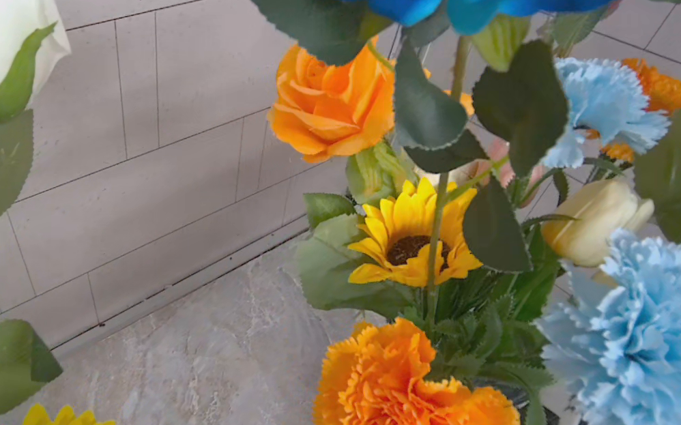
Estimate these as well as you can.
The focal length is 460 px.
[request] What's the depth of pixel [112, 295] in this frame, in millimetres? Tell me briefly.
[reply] Relative to the camera, pixel [112, 295] sits at a depth of 490 millimetres.
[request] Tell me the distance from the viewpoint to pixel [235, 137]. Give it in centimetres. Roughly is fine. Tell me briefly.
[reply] The distance from the camera to pixel [235, 137] is 50 centimetres.
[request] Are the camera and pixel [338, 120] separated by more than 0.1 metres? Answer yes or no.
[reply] yes
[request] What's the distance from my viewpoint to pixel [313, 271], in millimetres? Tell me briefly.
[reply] Pixel [313, 271] lies at roughly 265 millimetres from the camera.
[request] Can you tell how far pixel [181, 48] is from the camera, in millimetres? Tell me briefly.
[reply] The camera is separated from pixel [181, 48] by 388 millimetres.
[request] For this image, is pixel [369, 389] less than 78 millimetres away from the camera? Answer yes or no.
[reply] no
